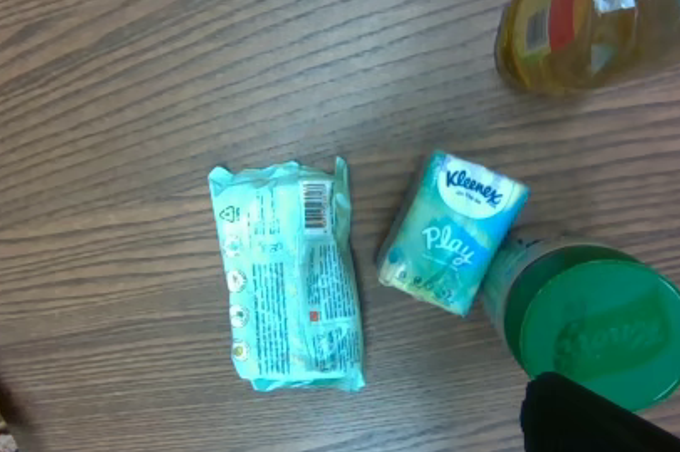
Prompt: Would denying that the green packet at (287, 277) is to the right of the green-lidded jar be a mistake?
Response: no

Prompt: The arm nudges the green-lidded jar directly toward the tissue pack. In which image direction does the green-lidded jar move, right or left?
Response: left

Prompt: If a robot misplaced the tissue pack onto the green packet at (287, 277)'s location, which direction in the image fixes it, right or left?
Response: right

